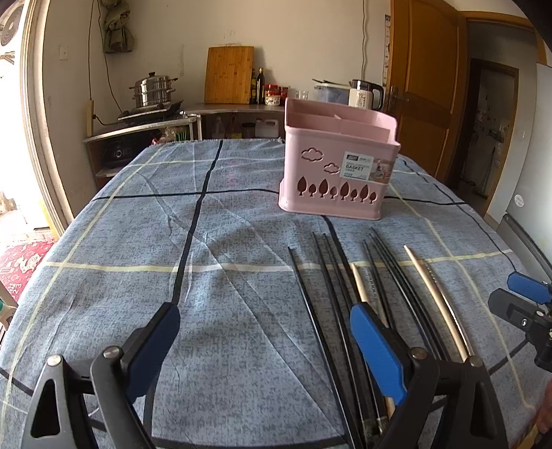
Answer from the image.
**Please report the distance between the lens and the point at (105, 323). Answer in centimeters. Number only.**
13.9

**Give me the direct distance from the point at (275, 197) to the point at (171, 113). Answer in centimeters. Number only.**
113.9

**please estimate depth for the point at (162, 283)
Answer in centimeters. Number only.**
18.4

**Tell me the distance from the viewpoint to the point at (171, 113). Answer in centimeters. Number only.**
109.8

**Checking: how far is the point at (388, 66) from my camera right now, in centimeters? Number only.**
108.6

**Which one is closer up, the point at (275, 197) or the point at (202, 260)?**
point at (202, 260)

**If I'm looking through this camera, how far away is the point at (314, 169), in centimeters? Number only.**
27.1

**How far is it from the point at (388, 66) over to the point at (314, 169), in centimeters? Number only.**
143.2

